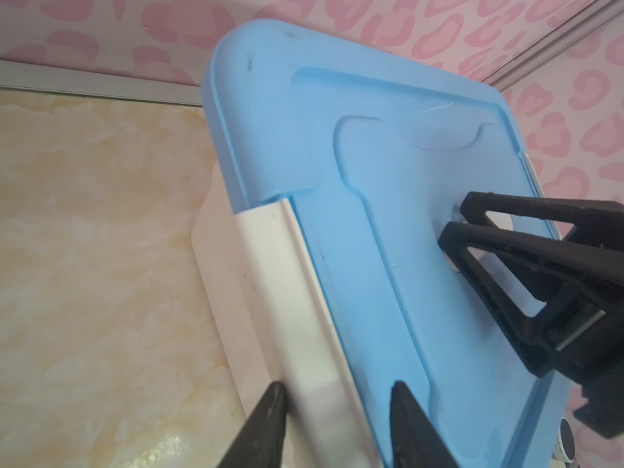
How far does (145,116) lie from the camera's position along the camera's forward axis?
0.268 m

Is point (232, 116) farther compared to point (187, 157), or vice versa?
point (187, 157)

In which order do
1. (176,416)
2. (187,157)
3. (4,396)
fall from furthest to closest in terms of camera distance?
(187,157)
(176,416)
(4,396)

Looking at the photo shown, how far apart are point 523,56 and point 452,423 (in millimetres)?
614

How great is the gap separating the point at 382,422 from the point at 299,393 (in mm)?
37

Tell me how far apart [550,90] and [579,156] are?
0.125 m

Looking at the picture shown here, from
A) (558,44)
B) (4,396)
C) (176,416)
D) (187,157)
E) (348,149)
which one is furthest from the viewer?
(558,44)

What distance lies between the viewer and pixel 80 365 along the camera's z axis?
0.657 feet

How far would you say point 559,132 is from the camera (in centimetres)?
49.2

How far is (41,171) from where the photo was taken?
0.716ft

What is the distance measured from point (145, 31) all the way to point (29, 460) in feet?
0.952

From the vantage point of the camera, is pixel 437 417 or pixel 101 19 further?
pixel 101 19

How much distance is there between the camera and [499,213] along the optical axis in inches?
6.71

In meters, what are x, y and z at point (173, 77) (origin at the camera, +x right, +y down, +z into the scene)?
(-0.139, -0.149, 0.306)

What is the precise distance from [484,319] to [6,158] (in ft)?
1.058

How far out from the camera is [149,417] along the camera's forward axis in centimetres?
21.2

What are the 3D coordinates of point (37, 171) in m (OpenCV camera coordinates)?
(-0.189, -0.040, 0.217)

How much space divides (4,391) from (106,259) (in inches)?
3.30

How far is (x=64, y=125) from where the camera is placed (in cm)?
23.3

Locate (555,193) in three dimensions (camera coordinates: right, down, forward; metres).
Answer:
(0.469, -0.072, 0.514)

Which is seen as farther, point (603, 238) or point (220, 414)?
point (220, 414)

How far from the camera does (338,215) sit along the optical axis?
11.9 centimetres

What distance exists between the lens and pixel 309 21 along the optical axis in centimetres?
29.2
